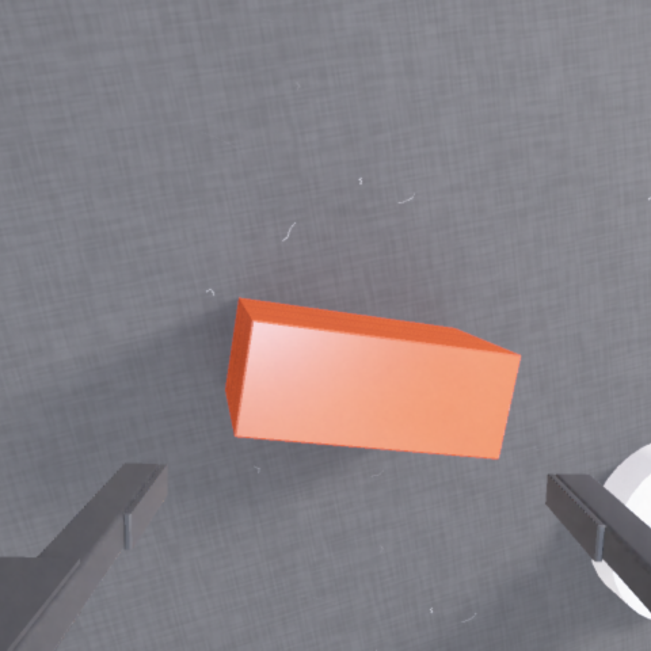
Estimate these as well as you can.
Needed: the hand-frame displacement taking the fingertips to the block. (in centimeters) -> right: 0.5 centimetres, up: 2.2 centimetres, forward: 3.2 centimetres
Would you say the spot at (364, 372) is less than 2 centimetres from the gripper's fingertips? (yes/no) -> no
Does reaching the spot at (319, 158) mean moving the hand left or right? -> left
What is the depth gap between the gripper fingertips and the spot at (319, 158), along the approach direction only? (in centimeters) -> about 8.2 centimetres
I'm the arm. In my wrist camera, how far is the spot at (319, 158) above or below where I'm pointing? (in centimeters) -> up: 10.1 centimetres
